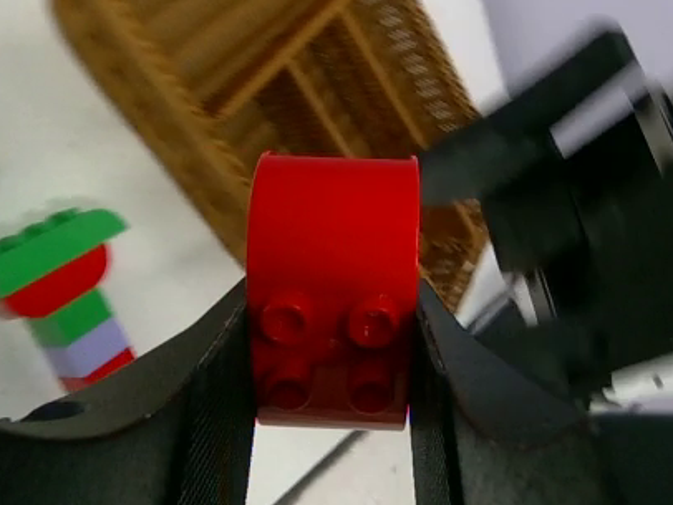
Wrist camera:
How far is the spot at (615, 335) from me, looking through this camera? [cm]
20
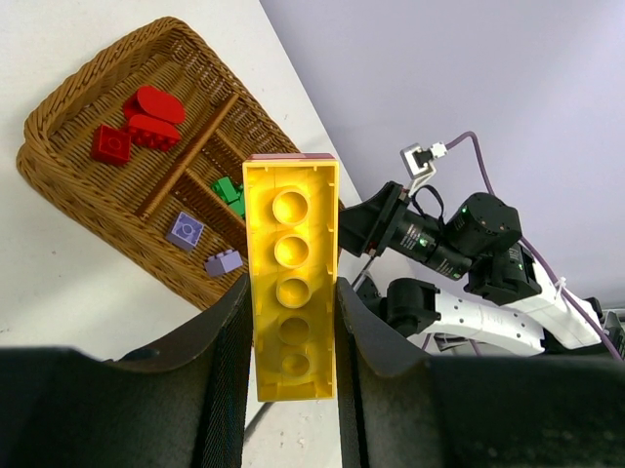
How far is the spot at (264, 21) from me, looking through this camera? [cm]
76
